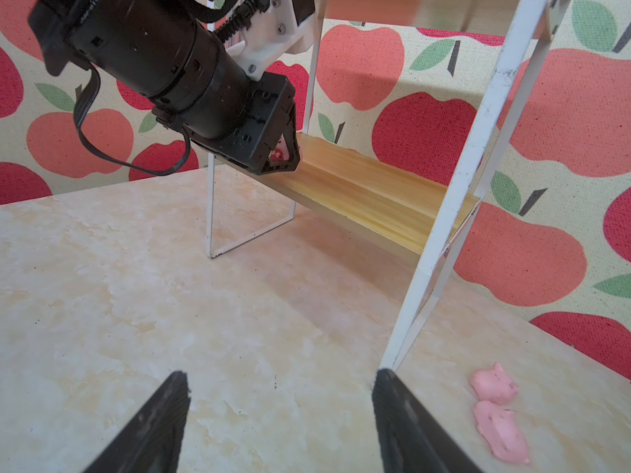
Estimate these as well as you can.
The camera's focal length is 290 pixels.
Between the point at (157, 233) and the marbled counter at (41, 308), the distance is 186 millimetres.
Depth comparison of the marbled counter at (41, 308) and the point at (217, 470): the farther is the marbled counter at (41, 308).
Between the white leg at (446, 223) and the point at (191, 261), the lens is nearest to the white leg at (446, 223).
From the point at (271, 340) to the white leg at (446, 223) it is 230 millimetres.
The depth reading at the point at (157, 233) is 463 millimetres.
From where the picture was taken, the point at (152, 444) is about 68 millimetres away.
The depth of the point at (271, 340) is 350 millimetres.
